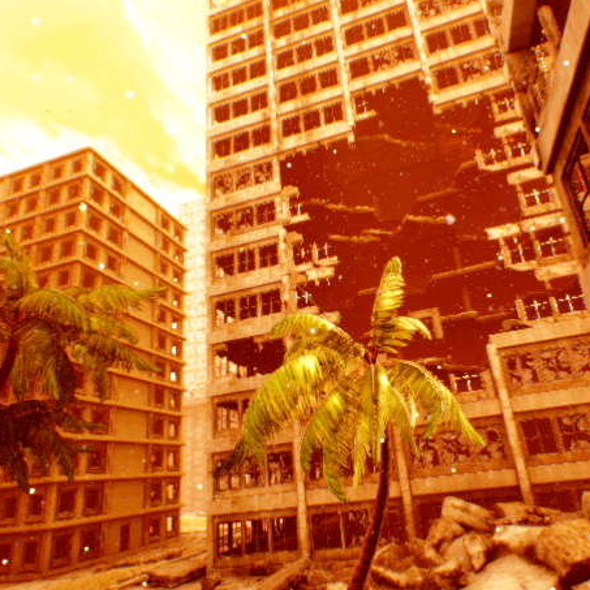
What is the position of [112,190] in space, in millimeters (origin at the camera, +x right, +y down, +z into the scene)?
(-17915, -10153, 44889)

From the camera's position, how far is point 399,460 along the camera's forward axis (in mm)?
18238

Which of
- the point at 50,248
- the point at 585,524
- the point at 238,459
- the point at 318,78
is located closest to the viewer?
the point at 238,459

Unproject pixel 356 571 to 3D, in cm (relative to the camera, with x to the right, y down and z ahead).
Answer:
(115, 516, 729)

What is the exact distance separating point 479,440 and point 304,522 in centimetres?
1281

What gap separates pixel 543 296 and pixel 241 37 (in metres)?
28.5

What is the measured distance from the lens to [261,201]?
2707cm

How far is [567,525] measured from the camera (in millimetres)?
10770

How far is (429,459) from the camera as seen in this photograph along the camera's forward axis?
24.6m

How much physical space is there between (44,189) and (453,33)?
38531mm

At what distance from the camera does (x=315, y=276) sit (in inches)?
931

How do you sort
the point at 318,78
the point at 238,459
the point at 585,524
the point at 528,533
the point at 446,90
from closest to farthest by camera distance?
the point at 238,459 → the point at 585,524 → the point at 528,533 → the point at 446,90 → the point at 318,78

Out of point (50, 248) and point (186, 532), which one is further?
point (186, 532)

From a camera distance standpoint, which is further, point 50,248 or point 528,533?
point 50,248

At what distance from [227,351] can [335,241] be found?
971cm

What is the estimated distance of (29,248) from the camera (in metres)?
42.0

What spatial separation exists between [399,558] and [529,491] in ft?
21.0

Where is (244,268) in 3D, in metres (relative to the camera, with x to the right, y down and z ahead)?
(-3.35, -1.67, 29.67)

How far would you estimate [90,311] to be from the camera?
596 inches

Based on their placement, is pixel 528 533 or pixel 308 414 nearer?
pixel 528 533

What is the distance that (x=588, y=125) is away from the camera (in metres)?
6.28

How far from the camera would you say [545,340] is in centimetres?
1793

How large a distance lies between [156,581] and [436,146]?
29766 millimetres
